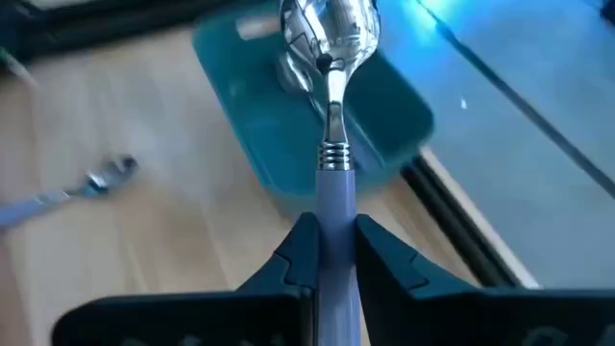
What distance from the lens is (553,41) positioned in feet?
6.249

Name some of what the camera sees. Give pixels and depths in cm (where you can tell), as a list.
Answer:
- lavender-handled spoon [331, 58]: 10.2 cm
- teal bin [317, 125]
- bowl [255, 115]: 32.7 cm

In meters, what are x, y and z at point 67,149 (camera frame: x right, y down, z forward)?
(-0.236, -0.023, 0.296)

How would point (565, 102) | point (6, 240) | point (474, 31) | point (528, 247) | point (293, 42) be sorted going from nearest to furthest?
point (293, 42) < point (6, 240) < point (528, 247) < point (565, 102) < point (474, 31)

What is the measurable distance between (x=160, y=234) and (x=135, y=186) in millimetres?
55

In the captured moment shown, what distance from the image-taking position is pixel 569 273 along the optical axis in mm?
1191

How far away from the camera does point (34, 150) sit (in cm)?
29.3

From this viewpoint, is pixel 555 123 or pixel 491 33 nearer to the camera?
pixel 555 123

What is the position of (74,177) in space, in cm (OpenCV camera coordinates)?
(-21.9, 0.3, 28.2)

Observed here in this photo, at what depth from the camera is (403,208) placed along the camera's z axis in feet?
0.937

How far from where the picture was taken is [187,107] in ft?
1.087

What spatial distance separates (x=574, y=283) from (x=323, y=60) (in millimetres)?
1532

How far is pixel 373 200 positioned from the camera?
288 millimetres

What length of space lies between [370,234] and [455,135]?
1573 mm

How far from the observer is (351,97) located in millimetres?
330

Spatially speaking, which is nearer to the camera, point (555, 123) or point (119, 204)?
point (119, 204)

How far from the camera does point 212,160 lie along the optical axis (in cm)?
30.0

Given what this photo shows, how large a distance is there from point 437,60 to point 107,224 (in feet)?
6.130
